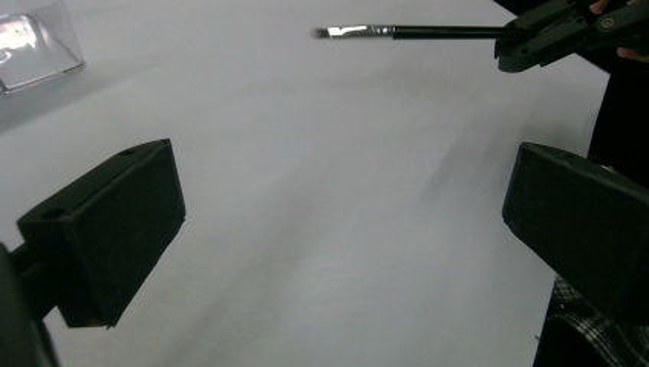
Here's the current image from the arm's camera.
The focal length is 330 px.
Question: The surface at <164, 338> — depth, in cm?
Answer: Close to 13.9 cm.

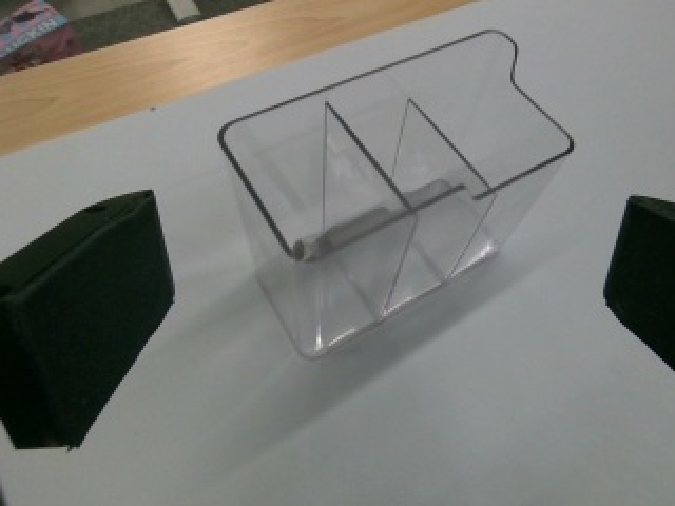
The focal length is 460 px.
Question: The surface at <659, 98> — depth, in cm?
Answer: Close to 32.3 cm.

